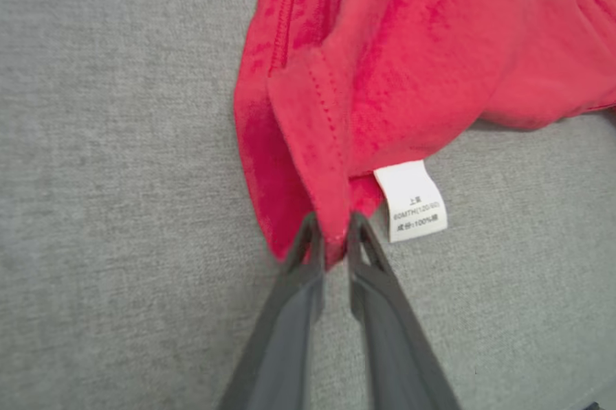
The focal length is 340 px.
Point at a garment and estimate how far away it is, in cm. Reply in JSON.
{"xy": [423, 33], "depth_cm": 14.6}
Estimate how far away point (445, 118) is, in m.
0.139
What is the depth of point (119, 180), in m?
0.098
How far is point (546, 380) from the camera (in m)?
0.141
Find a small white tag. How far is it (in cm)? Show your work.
Pixel: (417, 211)
Endpoints: (403, 163), (420, 235)
Size in pixels = sqrt((420 - 403)^2 + (235 - 163)^2) = 74 px
Physical size: about 3.0 cm
Distance from the camera = focal length * physical size / size in pixels = 340 * 3.0 / 74 = 13.8 cm
